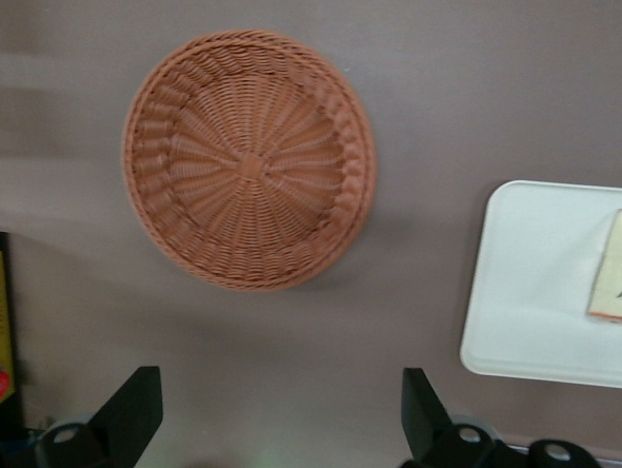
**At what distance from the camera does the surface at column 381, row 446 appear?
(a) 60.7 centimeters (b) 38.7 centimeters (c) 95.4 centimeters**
a

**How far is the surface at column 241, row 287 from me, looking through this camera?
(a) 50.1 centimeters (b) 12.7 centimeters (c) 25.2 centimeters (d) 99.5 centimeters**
a

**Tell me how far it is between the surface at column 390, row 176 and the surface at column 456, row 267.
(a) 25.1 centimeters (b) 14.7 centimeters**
b

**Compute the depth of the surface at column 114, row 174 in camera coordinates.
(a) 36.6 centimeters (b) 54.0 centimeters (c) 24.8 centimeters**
b

